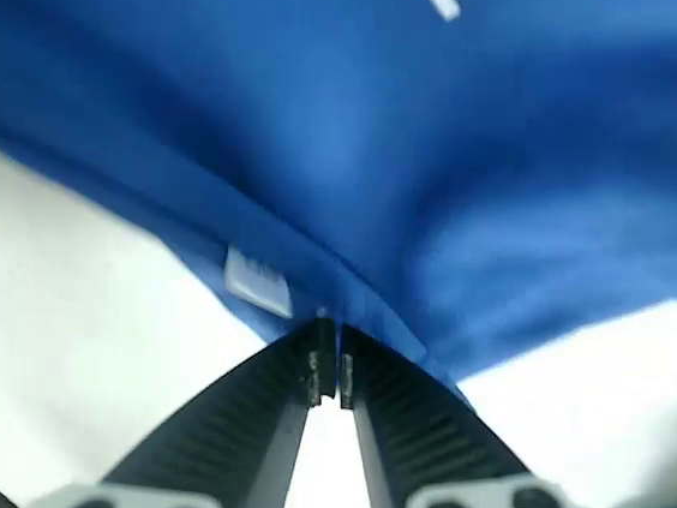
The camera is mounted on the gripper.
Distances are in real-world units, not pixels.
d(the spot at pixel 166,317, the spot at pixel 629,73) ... 14.7 centimeters.
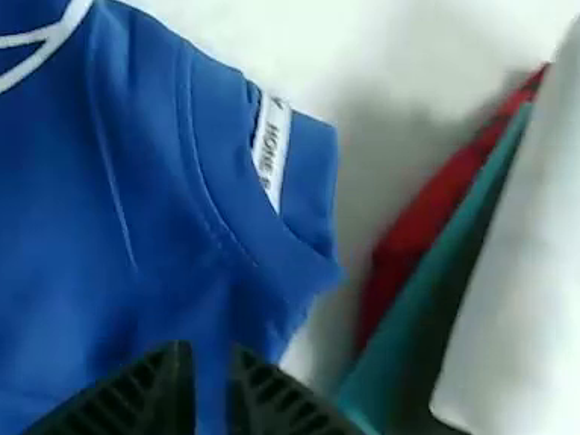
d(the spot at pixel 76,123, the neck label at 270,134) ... 6.1 centimeters.
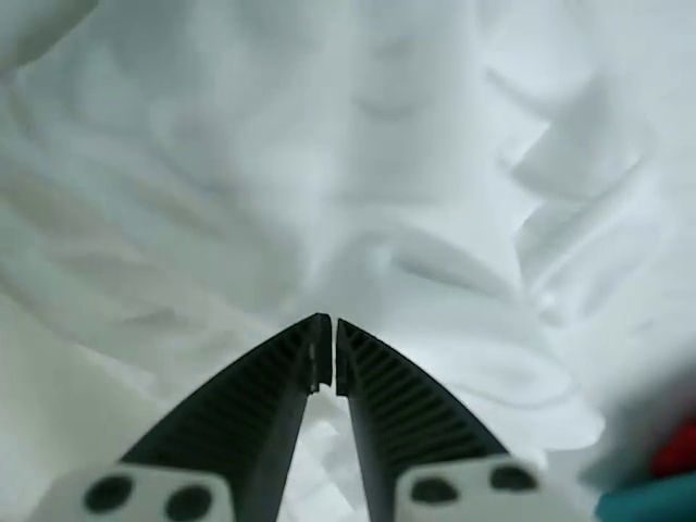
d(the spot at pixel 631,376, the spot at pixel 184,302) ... 16.6 centimeters.
